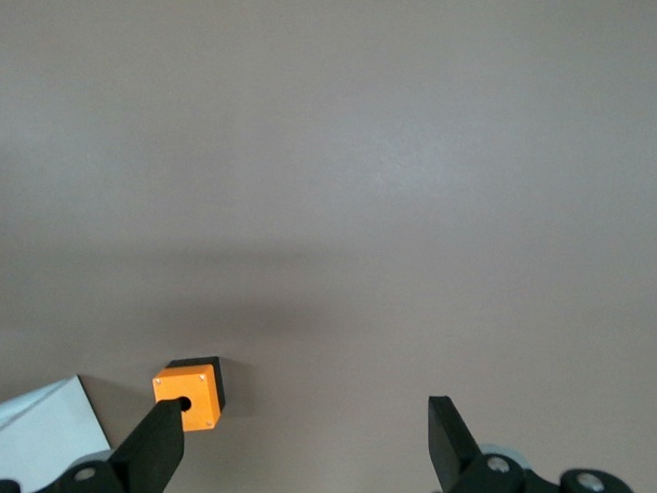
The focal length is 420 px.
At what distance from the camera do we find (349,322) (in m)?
0.599

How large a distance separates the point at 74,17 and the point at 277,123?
30.3 centimetres

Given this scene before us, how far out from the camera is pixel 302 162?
574 millimetres

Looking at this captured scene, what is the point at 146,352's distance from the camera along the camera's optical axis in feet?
2.007

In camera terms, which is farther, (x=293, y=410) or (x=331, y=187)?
(x=293, y=410)

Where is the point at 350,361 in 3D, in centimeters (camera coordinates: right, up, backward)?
(3.2, -16.7, -60.6)

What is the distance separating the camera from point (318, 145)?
571 millimetres

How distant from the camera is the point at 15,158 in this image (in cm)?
58.3

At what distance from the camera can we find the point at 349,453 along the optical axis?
62.3 cm

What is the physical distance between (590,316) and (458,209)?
247mm

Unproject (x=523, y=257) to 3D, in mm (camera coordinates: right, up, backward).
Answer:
(274, -16, -581)

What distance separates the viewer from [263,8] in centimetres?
55.1

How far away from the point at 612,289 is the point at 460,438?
0.591 meters

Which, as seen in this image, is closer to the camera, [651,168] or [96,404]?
[651,168]

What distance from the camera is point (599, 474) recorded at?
9.5cm

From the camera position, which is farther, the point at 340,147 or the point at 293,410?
the point at 293,410

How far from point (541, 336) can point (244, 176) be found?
0.479 m

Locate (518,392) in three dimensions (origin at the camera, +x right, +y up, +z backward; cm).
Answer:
(27.9, -21.5, -60.5)

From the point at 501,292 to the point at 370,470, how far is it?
332 mm

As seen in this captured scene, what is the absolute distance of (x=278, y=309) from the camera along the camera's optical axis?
600 millimetres

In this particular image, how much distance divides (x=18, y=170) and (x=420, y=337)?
2.013ft
